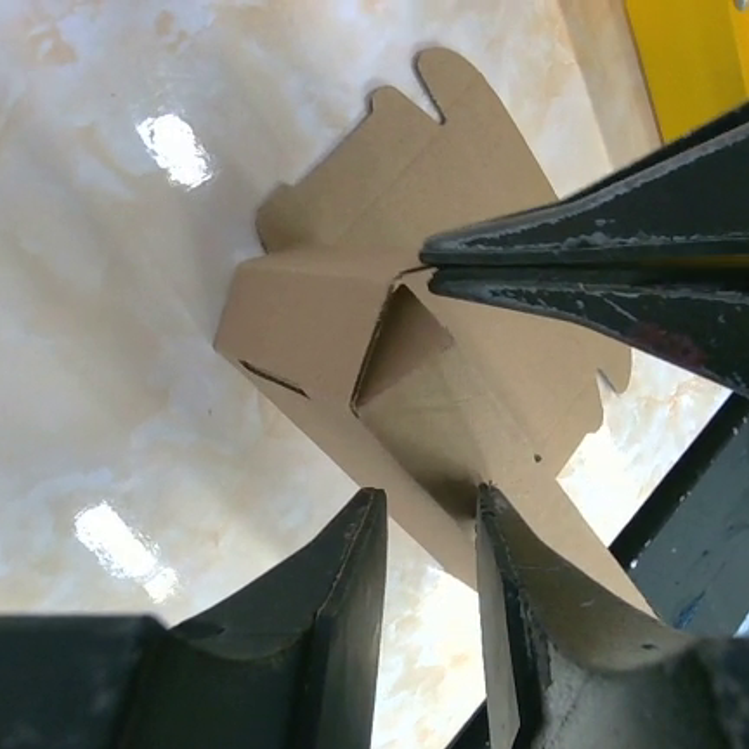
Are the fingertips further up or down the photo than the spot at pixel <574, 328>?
down
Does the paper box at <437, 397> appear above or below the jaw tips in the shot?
above
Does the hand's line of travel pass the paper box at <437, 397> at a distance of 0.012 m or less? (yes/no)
no
